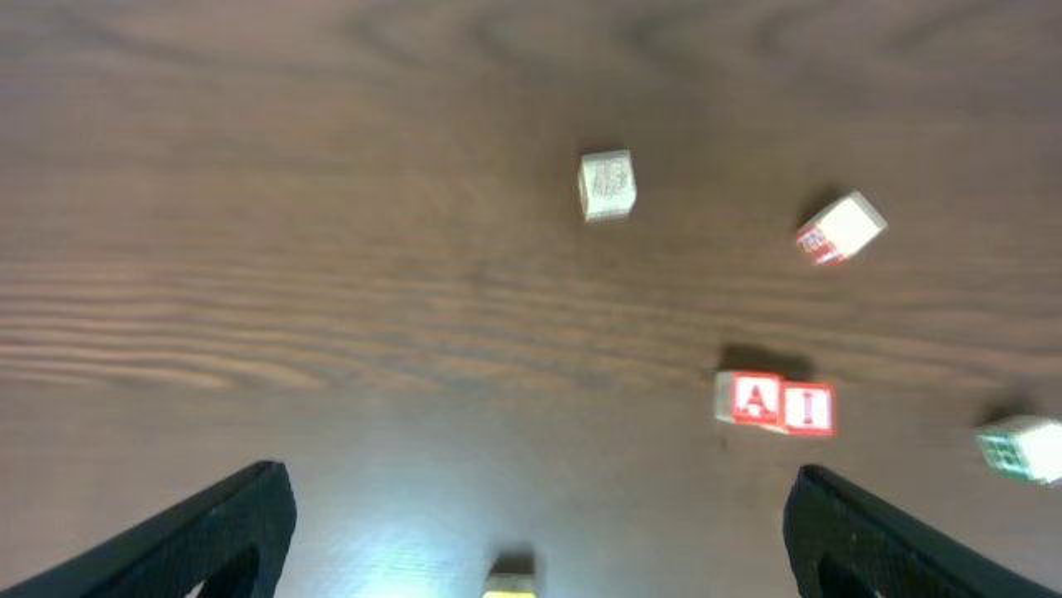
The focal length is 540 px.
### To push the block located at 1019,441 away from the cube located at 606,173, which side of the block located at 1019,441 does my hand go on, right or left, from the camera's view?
left

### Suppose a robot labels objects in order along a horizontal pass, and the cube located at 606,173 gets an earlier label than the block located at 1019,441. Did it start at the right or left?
left

